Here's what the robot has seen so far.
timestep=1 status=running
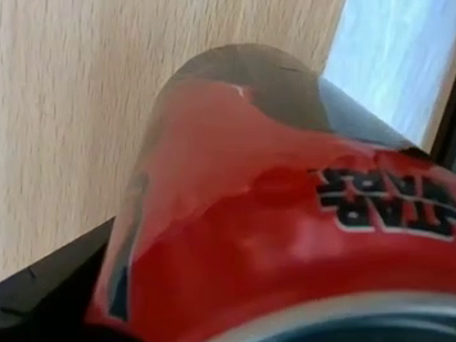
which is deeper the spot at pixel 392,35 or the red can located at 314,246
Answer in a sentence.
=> Between the red can located at 314,246 and the spot at pixel 392,35, the one that lies farther from the camera is the spot at pixel 392,35.
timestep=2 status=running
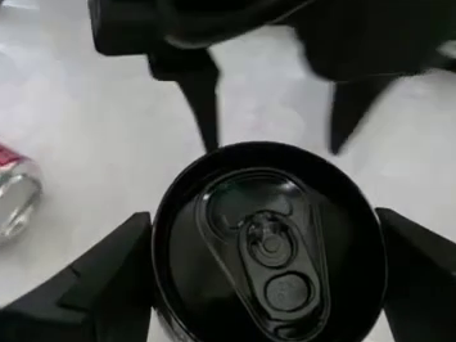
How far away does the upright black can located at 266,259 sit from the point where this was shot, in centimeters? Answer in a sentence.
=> In this image, the depth of the upright black can located at 266,259 is roughly 9.5 centimetres.
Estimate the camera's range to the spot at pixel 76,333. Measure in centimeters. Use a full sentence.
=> The distance between the camera and the spot at pixel 76,333 comes out to 6.3 centimetres.
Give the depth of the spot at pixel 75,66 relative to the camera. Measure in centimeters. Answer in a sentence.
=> The spot at pixel 75,66 lies at roughly 37.7 centimetres from the camera.
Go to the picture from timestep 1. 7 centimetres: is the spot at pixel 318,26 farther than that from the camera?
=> yes
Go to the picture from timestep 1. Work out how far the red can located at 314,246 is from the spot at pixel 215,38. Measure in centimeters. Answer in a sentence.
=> The spot at pixel 215,38 lies at a distance from the red can located at 314,246 of about 10.2 centimetres.
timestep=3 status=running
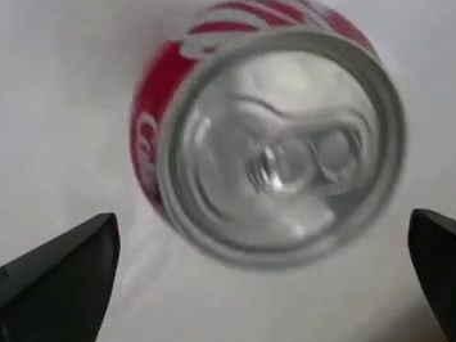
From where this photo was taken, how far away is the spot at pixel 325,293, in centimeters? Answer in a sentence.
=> In this image, the depth of the spot at pixel 325,293 is roughly 25.9 centimetres.
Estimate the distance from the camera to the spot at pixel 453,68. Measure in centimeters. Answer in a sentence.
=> The camera sees the spot at pixel 453,68 at a depth of 22.3 centimetres.
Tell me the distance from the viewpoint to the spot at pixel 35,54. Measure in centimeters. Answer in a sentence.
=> The spot at pixel 35,54 appears at a camera distance of 18.3 centimetres.
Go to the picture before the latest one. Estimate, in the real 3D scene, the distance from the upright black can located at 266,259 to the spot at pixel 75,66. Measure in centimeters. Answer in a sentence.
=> The straight-line distance between the upright black can located at 266,259 and the spot at pixel 75,66 is 33.9 centimetres.
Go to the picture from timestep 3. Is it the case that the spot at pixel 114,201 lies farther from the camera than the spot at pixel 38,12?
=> yes
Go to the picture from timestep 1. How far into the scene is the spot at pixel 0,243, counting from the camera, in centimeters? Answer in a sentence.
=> The z-distance from the camera to the spot at pixel 0,243 is 16.0 centimetres.
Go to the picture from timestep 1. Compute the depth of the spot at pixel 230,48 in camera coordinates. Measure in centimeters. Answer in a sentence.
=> Along the camera's viewing axis, the spot at pixel 230,48 is 13.8 centimetres out.
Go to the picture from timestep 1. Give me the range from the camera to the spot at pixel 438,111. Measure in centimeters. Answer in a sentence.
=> Measured from the camera, the spot at pixel 438,111 is 20.3 centimetres away.
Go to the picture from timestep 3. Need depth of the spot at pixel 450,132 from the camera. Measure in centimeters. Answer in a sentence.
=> From the look of it, the spot at pixel 450,132 is 23.6 centimetres from the camera.
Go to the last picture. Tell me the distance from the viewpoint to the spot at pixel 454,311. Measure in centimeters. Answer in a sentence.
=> In camera coordinates, the spot at pixel 454,311 has a depth of 8.8 centimetres.
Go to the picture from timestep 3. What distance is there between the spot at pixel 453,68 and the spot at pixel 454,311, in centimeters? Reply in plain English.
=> Straight-line distance, the spot at pixel 453,68 to the spot at pixel 454,311: 17.4 centimetres.
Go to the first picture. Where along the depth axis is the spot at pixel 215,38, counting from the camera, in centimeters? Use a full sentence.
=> The distance between the camera and the spot at pixel 215,38 comes out to 13.7 centimetres.
